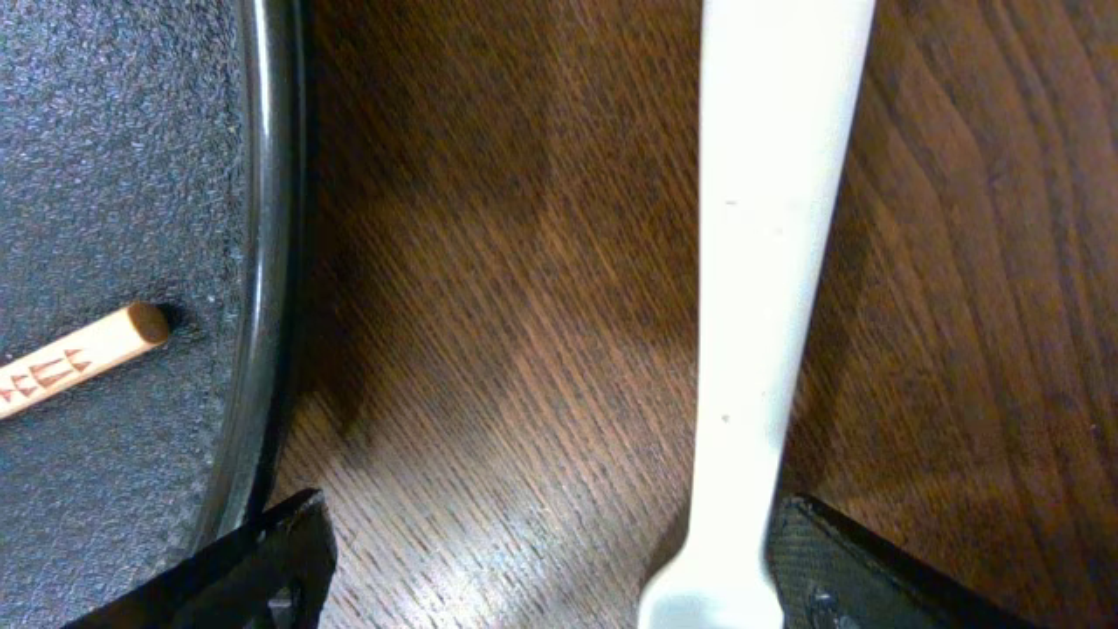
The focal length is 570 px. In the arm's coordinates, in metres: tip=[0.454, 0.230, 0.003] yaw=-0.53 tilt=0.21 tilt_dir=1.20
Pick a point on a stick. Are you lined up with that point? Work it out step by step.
Stick: pixel (114, 339)
Where the gripper would land: (554, 486)
Error right in the image ≈ -0.074 m
Error up in the image ≈ 0.030 m
Image right, in the arm's axes = (cos(yaw), sin(yaw)) = (cos(-0.53), sin(-0.53)) = (0.863, -0.506)
Image up, in the arm's axes = (-sin(yaw), cos(yaw)) = (0.506, 0.863)
Move = error right × image right + error up × image up = -0.074 × (0.863, -0.506) + 0.030 × (0.506, 0.863) = (-0.049, 0.063) m
New position = tip + move = (0.454, 0.230) + (-0.049, 0.063) = (0.405, 0.293) m
Length of the move = √((-0.049)² + 0.063²) = 0.080 m
Lined up (within 0.02 m)? 0.080 ≥ 0.02, so no
